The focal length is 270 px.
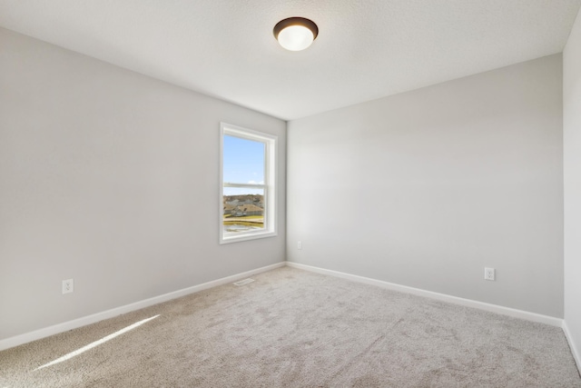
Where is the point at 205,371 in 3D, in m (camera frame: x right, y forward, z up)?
(-0.57, 1.82, -1.19)

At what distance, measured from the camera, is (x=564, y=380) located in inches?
68.3

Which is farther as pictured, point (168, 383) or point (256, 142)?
point (256, 142)

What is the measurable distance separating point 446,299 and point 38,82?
4.42 meters

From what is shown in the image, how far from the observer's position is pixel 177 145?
3193 mm

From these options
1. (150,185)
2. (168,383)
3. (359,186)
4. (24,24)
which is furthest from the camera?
(359,186)

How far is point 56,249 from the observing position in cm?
234

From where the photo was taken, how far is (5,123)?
6.93 feet

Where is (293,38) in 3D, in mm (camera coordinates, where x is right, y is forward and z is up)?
(24, 2068, 1180)

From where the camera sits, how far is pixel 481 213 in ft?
9.27

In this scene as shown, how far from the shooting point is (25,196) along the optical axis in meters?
2.19

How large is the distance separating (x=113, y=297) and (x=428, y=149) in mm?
3711

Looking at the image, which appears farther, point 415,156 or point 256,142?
point 256,142

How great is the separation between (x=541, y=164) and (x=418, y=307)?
180 cm

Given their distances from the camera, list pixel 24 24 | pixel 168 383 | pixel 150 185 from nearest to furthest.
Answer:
pixel 168 383 < pixel 24 24 < pixel 150 185

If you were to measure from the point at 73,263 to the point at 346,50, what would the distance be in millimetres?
3078

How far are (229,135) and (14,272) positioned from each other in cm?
264

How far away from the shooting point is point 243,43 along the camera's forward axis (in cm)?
231

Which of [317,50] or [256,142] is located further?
[256,142]

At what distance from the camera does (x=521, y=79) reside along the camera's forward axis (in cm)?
263

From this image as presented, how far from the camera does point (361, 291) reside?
3.36 meters

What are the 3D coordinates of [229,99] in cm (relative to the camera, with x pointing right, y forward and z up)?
(-82, 363, 126)

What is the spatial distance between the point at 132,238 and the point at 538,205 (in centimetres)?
396
